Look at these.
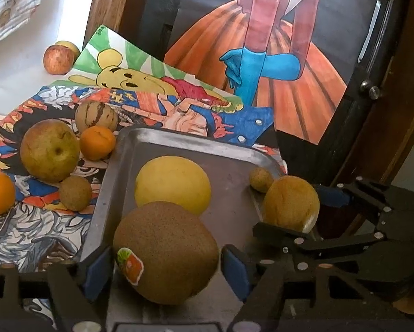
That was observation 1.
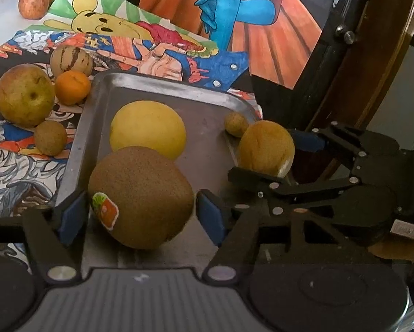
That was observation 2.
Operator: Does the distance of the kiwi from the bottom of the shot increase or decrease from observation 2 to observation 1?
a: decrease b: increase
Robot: a
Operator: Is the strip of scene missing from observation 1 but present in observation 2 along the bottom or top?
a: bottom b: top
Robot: a
